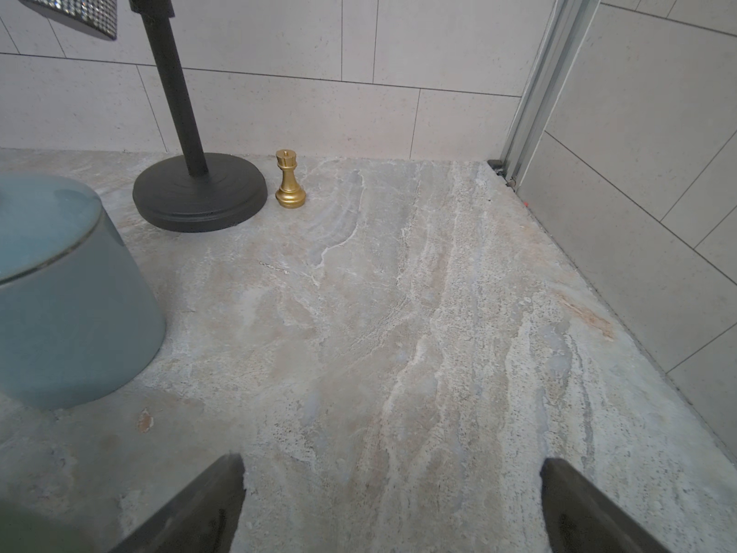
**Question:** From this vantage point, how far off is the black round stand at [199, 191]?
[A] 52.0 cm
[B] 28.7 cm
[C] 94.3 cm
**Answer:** B

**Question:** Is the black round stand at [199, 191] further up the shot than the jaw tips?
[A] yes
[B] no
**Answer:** A

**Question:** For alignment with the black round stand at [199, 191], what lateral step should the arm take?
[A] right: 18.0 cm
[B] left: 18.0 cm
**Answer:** B

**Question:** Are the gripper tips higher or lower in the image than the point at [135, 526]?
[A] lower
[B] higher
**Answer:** B

